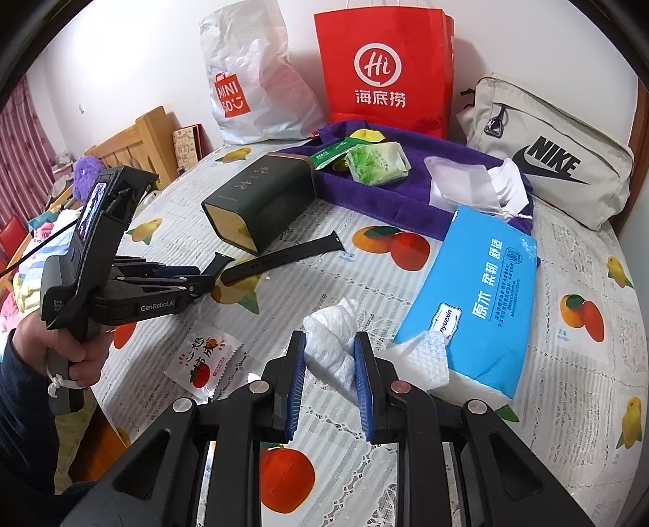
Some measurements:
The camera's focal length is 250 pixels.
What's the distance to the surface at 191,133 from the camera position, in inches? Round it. 29 in
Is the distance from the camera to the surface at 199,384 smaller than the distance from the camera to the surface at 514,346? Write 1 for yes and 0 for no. 0
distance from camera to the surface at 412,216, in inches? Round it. 10 in
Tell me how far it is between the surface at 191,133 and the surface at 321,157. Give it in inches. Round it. 27 in
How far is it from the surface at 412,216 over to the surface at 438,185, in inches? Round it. 2 in
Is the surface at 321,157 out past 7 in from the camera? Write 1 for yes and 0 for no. 1
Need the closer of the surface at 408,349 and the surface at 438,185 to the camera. the surface at 408,349
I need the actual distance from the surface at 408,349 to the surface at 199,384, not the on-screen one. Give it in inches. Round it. 7 in
